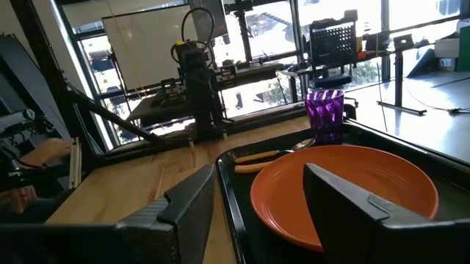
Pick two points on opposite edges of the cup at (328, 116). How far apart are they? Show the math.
Actual span ~ 7.9 cm
Opposite edges: (309, 116), (343, 116)
Span in the image = 343 - 309 = 34 px
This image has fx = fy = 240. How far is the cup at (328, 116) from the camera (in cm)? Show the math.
Distance = focal length * actual span / span in the image = 240 * 7.9 / 34 = 55.8 cm
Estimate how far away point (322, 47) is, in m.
2.35
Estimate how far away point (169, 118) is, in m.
1.08
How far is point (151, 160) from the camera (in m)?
0.70
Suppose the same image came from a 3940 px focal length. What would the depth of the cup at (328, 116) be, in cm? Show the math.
Distance = focal length * actual span / span in the image = 3940 * 7.9 / 34 = 915.5 cm
